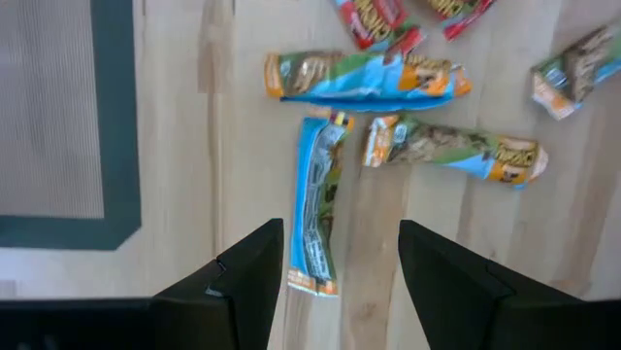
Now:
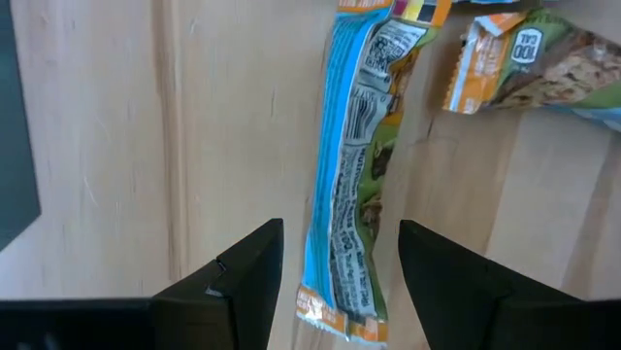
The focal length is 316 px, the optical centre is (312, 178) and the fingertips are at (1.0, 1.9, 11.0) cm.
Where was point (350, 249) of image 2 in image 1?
[314, 240]
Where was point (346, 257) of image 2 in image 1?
[312, 245]
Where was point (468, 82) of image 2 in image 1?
[374, 151]
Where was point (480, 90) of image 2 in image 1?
[380, 155]
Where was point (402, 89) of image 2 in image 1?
[338, 156]
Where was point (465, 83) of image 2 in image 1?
[372, 151]
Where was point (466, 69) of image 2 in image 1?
[372, 144]
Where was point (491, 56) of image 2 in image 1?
[384, 138]
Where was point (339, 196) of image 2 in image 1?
[306, 212]
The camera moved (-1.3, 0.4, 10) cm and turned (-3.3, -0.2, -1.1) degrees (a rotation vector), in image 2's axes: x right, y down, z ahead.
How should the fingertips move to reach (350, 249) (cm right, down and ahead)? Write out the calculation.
Same point in image 1: (314, 240)
Lens distortion: small
Corrected for the turn = (314, 240) rotated by (3.3, 0.2, 1.1) degrees = (314, 221)
Disparity in x = 314 - 350 = -36 px
Pixels from centre = 314 - 312 = 2 px
Depth = (focal length * move right - pixels from centre * move ahead) / disparity = (316 * (-1.3) - 2 * 10) / (-36) = (-410.8 - 20) / (-36) = -430.8 / (-36) = 12.0 cm
Right of the camera = (x - centre x) * depth / focal length = (350 - 312) * 12.0 / 316 = 1.4 cm
Down from the camera = (y - centre y) * depth / focal length = (249 - 178) * 12.0 / 316 = 2.7 cm
From the fingertips = (right, down, depth) - fingertips = (1.4, 2.7, 12.0) - (1.0, 1.9, 11.0) = (0.4, 0.8, 1.0) cm
If I closed now, would that point be between the fingertips? maybe
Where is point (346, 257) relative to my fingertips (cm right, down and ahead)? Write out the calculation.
Same point in image 1: (312, 245)
Lens distortion: small
Corrected for the turn = (312, 245) rotated by (3.3, 0.2, 1.1) degrees = (312, 226)
Disparity in x = 312 - 346 = -34 px
Pixels from centre = 312 - 312 = 0 px
Depth = (focal length * move right - pixels from centre * move ahead) / disparity = (316 * (-1.3) - 0 * 10) / (-34) = (-410.8 - 0) / (-34) = -410.8 / (-34) = 12.1 cm
Right of the camera = (x - centre x) * depth / focal length = (346 - 312) * 12.1 / 316 = 1.3 cm
Down from the camera = (y - centre y) * depth / focal length = (257 - 178) * 12.1 / 316 = 3.0 cm
From the fingertips = (right, down, depth) - fingertips = (1.3, 3.0, 12.1) - (1.0, 1.9, 11.0) = (0.3, 1.1, 1.1) cm
If I closed now, would that point be between the fingertips? maybe
